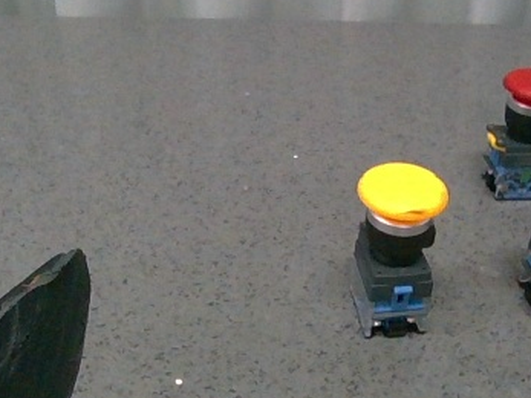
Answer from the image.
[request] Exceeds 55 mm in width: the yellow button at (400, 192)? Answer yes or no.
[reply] no
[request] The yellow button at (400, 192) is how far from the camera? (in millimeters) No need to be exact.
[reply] 257
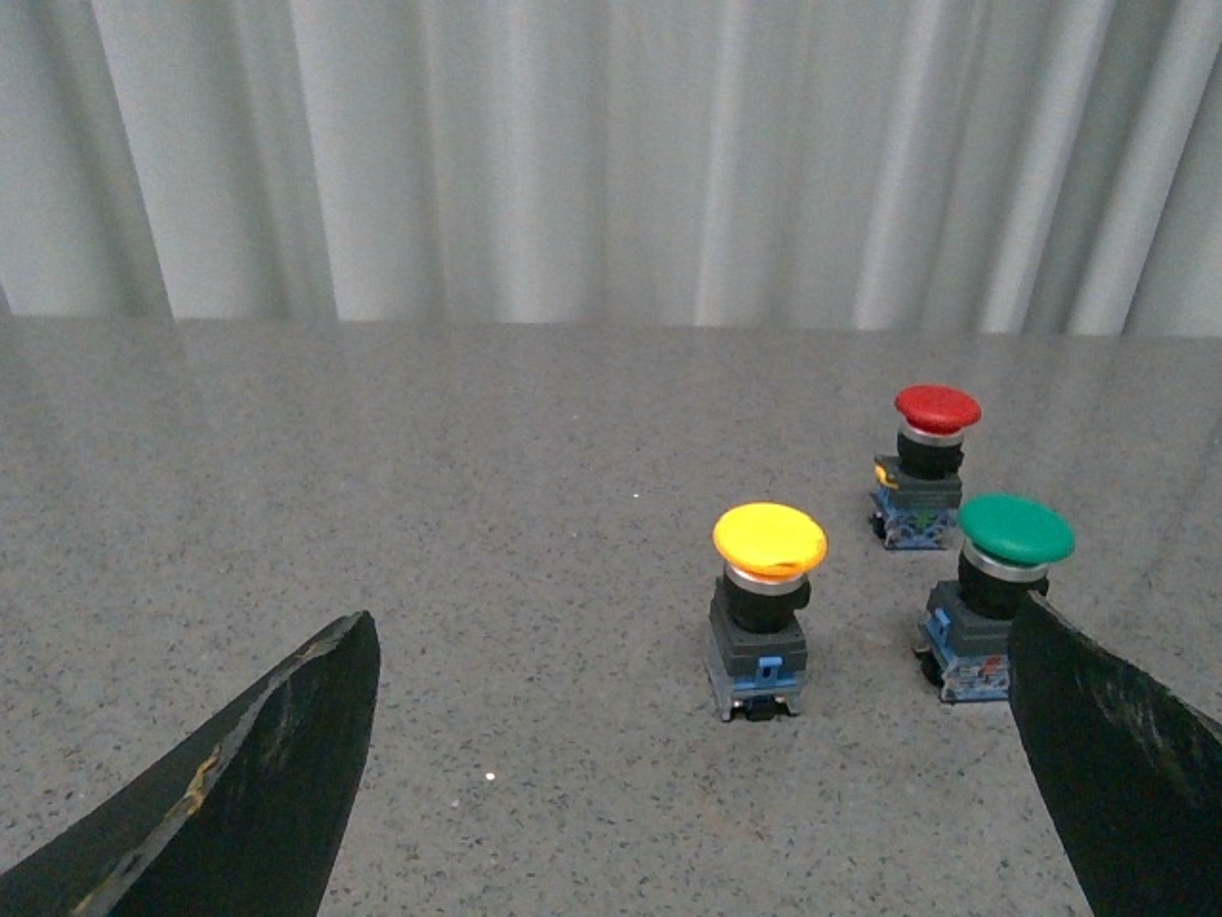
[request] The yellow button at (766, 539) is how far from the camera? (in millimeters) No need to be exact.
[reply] 257
